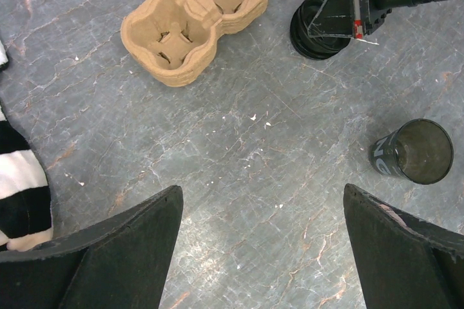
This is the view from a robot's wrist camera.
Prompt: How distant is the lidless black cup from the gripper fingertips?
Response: 36.8cm

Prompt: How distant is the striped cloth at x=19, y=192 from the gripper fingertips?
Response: 36.7cm

